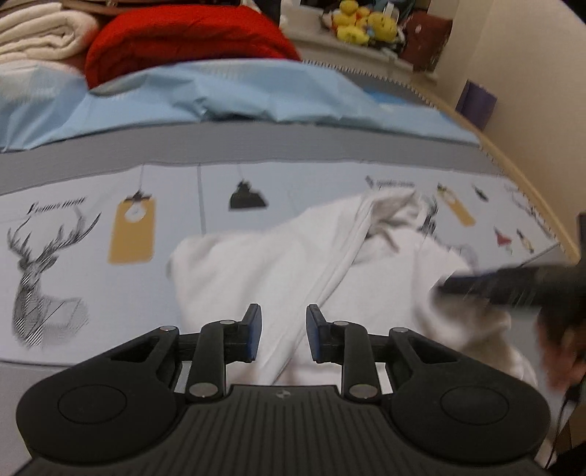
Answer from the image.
Q: Where along the depth axis is point (x=84, y=113), counting from the camera? Measure in inches.
A: roughly 17.6 inches
Q: which of the red blanket at (x=182, y=37) and the printed bedspread at (x=73, y=227) does the camera see from farther away
A: the red blanket
Q: Camera-to-light blue sheet at (x=219, y=98) range? Measure in inches.
A: roughly 19.6 inches
Q: Depth estimate for point (x=461, y=360), please. Measure in inches.
A: roughly 2.6 inches
Q: Compute the depth of point (x=209, y=231) in camera coordinates. Measure in inches.
A: roughly 14.5 inches
Q: Point (x=307, y=74) and point (x=413, y=59): which of them is farther from the lens?
A: point (x=413, y=59)
Q: How far is point (x=271, y=99) from me, looking through this camera? Measure in inches.
A: roughly 21.1 inches
Q: Along the viewing direction, how far away is point (x=152, y=115)? Measure in inches.
A: roughly 19.2 inches
